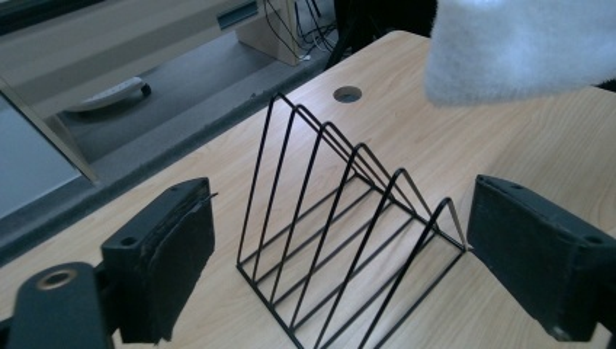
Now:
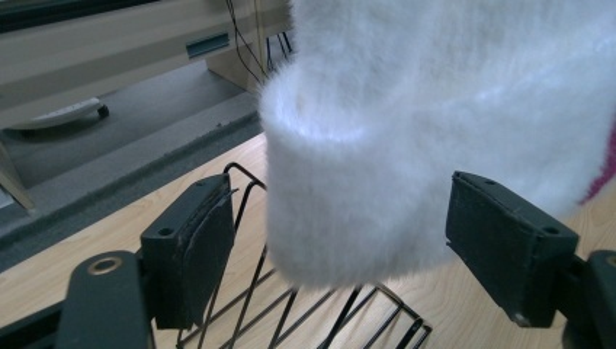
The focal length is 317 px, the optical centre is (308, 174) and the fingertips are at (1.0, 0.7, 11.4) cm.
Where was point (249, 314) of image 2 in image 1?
[294, 243]
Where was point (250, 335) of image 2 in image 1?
[297, 259]
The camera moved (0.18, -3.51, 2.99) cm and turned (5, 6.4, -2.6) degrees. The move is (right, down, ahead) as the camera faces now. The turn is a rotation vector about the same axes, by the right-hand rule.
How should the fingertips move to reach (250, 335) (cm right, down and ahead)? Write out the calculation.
Match in image 1: (297, 259)
Lens distortion: small
Without the rotation = (297, 259) rotated by (-5, -6.4, 2.6) degrees = (256, 289)
Parallax in y = 289 − 335 = -46 px
Pixels from centre = 289 − 174 = 115 px
Depth = (focal length × move down − pixels from centre × move ahead) / parallax = (317 × (-3.51) − 115 × 2.99) / (-46) = (-1112.67 − 343.85) / (-46) = -1456.52 / (-46) = 31.7 cm
Right of the camera = (x − centre x) × depth / focal length = (250 − 308) × 31.7 / 317 = -5.8 cm
Down from the camera = (y − centre y) × depth / focal length = (335 − 174) × 31.7 / 317 = 16.1 cm
From the fingertips = (right, down, depth) − fingertips = (-5.8, 16.1, 31.7) − (1.0, 0.7, 11.4) = (-6.8, 15.4, 20.3) cm
Is that point where the fingertips would close? no
